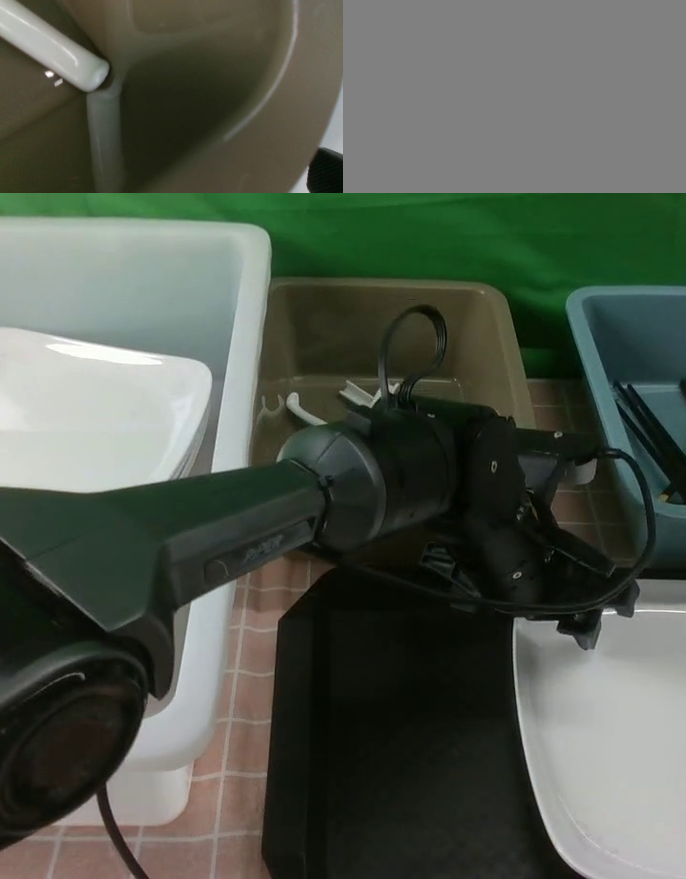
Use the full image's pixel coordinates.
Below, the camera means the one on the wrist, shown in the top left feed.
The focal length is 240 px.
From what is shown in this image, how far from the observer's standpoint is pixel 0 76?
0.098m
